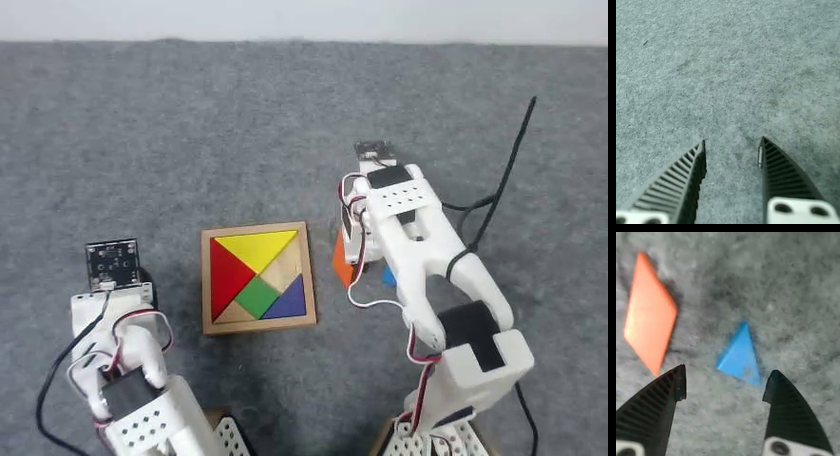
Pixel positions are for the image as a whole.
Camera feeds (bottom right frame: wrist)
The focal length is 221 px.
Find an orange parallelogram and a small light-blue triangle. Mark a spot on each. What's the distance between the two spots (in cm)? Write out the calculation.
Orange parallelogram: pixel (649, 316), depth ≈ 12.0 cm
Small light-blue triangle: pixel (740, 355), depth ≈ 13.3 cm
Offset in the image plane ≈ 5.6 cm
Depth offset = 13.3 - 12.0 = 1.3 cm
Distance = √(offset in the image plane² + depth offset²) = √(5.6² + 1.3²) = 5.7 cm
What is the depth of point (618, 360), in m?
0.147
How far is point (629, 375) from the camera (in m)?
0.153
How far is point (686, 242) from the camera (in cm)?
10.9
